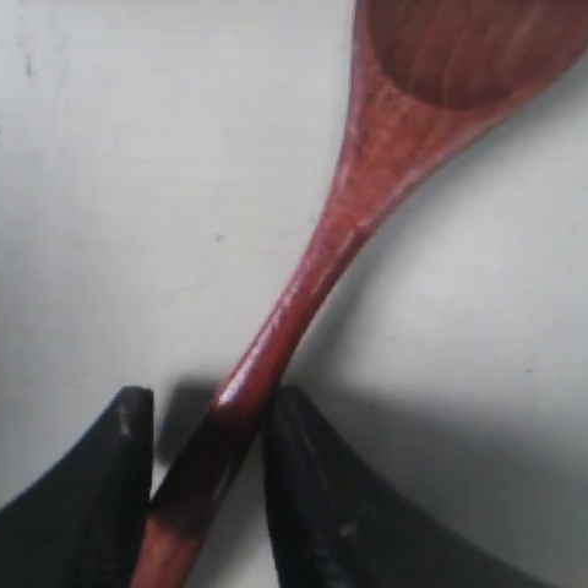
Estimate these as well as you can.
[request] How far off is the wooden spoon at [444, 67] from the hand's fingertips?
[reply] 3.1 inches
